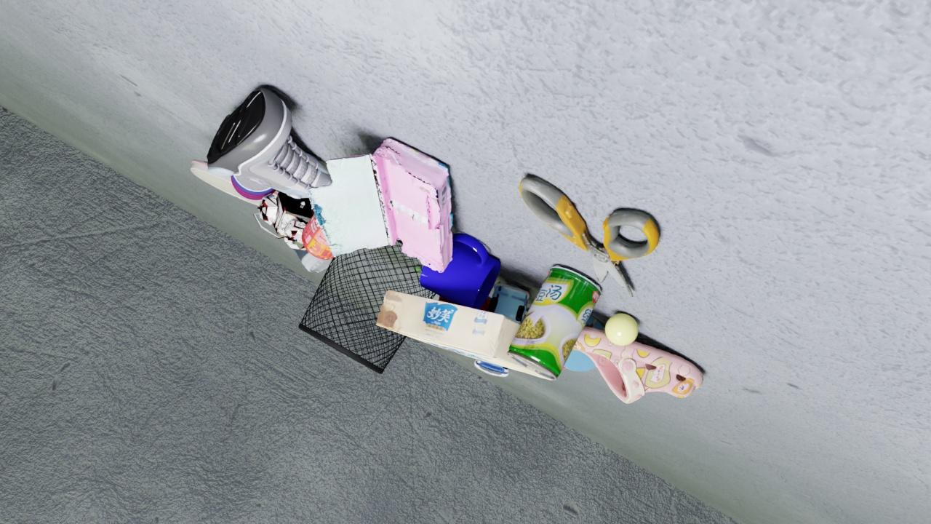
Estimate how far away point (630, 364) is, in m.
0.85
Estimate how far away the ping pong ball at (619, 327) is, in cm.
82.8
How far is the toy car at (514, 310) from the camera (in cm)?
101.2
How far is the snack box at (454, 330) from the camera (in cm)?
90.2
